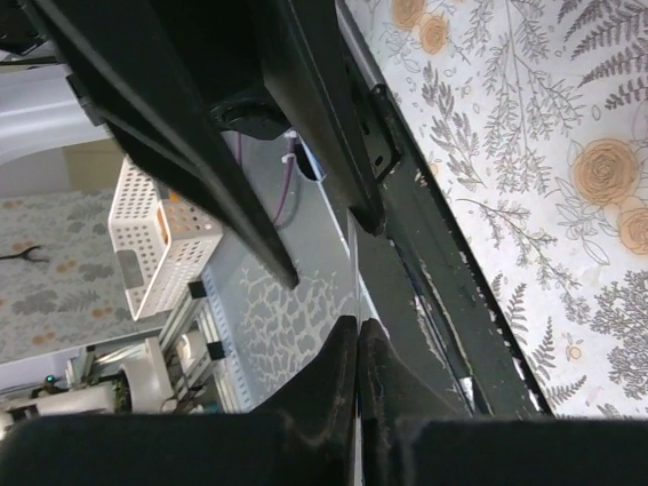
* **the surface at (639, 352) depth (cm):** 27
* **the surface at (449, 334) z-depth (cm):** 40
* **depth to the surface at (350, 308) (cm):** 50
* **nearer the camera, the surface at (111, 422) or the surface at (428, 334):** surface at (111, 422)
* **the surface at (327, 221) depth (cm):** 52
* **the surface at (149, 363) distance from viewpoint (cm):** 100
